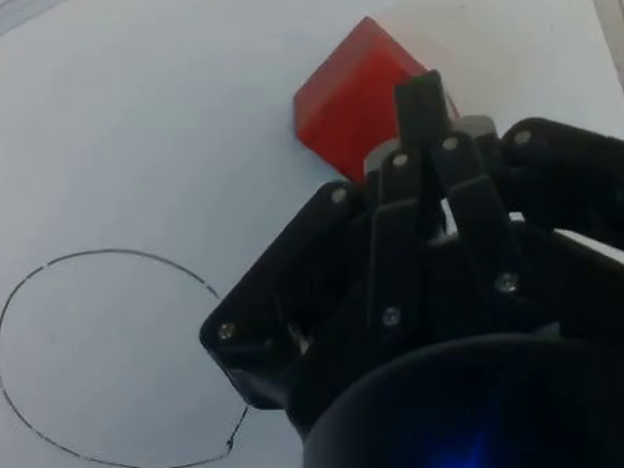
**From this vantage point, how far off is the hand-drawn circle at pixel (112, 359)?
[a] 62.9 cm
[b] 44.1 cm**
b

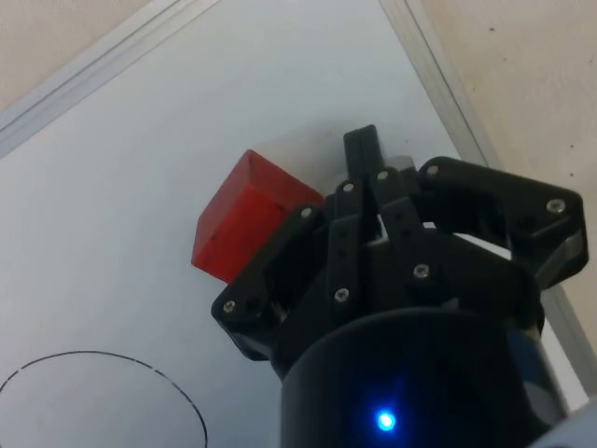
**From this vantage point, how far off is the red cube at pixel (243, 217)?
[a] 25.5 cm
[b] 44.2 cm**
a

